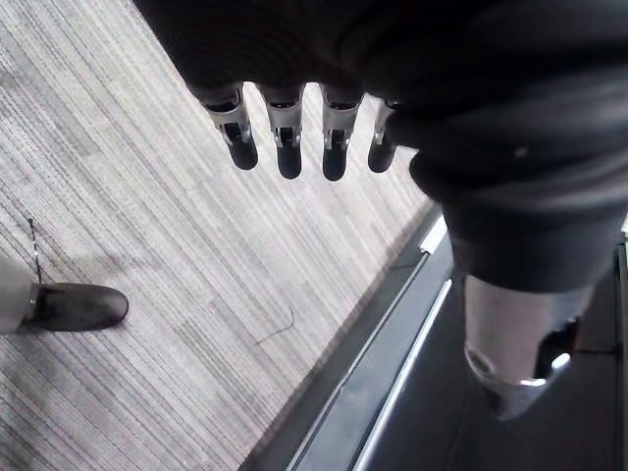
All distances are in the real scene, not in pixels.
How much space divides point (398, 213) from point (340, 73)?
889 mm

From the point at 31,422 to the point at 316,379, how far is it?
0.444 metres

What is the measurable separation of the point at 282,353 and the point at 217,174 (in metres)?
0.390

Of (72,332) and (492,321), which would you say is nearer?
(492,321)

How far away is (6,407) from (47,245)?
217 mm

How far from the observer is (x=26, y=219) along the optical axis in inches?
16.79

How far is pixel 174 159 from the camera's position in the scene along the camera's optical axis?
56.5 centimetres

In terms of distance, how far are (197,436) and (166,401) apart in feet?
0.261

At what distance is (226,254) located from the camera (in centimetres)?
58.7

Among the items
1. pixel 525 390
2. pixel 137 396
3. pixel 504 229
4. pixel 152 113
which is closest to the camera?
pixel 504 229

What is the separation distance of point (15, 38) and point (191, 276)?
0.460 metres

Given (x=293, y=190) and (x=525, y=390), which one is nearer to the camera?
(x=525, y=390)

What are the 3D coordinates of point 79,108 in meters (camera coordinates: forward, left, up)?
(0.491, 0.399, 0.223)

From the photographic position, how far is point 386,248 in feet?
2.854

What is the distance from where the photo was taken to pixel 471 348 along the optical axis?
8.9cm

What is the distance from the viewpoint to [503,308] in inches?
2.89

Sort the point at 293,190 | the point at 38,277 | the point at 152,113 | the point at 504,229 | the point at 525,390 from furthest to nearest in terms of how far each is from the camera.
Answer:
the point at 293,190
the point at 152,113
the point at 38,277
the point at 525,390
the point at 504,229

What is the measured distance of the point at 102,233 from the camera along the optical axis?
1.565ft

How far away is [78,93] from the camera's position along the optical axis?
49.3cm

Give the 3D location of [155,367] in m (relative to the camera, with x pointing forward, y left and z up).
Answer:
(0.482, 0.269, -0.198)

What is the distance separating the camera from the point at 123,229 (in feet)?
1.620

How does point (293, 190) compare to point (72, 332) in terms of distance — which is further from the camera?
point (293, 190)

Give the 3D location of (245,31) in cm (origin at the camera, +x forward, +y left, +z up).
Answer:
(7.2, 1.8, 5.1)
